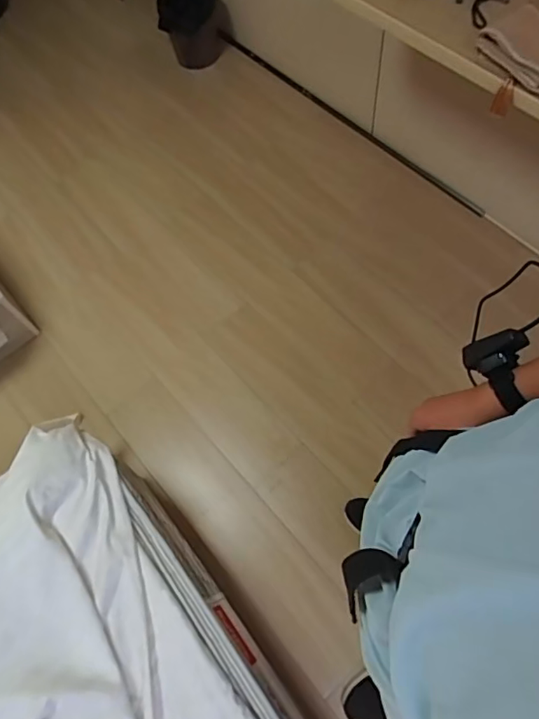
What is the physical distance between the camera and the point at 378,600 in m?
0.466

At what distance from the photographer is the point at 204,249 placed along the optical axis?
1921mm

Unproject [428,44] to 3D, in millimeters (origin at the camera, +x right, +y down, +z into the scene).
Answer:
(383, -756, 1208)

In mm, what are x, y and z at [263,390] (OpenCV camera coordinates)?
(-18, 97, 1656)

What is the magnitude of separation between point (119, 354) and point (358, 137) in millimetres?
1351

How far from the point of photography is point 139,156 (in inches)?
85.42

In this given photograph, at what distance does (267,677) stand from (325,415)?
764 millimetres

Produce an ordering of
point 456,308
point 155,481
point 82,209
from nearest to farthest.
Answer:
1. point 155,481
2. point 456,308
3. point 82,209

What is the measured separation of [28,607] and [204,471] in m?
0.669

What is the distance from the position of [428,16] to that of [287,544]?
1.435 meters

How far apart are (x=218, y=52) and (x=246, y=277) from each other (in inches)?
54.25

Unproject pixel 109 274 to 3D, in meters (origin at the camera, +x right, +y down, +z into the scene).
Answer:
(-0.567, -0.304, 1.842)

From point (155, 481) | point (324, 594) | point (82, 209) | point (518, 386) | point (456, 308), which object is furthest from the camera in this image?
point (82, 209)

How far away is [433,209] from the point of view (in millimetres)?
1948

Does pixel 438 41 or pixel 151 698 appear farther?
pixel 438 41

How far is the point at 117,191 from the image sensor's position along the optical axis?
6.866 ft

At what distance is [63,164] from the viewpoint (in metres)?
2.116

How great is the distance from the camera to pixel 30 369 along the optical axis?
1.725 meters

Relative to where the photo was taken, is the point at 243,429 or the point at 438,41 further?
the point at 243,429

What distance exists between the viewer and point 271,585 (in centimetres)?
139.2

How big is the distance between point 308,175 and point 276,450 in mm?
1165

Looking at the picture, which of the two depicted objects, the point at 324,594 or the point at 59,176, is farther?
the point at 59,176

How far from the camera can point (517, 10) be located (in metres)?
1.217
